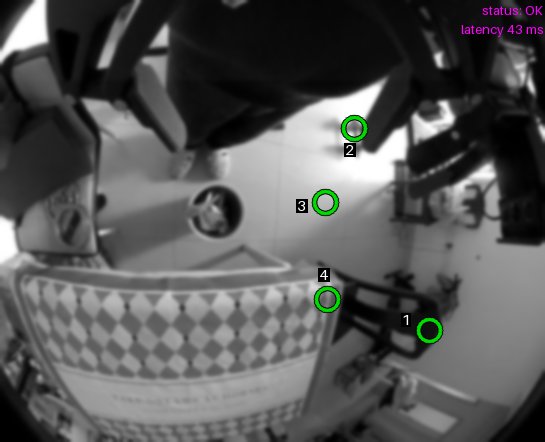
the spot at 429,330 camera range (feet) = 2.4
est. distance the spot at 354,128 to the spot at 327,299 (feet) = 4.7
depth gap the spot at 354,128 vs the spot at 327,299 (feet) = 3.2
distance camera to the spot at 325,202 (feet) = 4.8
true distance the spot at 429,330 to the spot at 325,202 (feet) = 3.6
